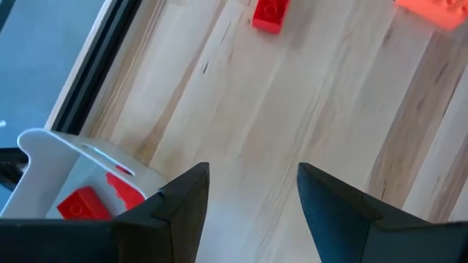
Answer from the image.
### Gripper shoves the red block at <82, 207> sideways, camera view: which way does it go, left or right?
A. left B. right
A

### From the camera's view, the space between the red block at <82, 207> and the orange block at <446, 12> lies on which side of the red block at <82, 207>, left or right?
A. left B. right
B

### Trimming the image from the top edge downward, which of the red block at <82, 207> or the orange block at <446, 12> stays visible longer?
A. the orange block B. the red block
B

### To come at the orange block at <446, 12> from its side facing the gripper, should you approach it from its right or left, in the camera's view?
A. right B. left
B

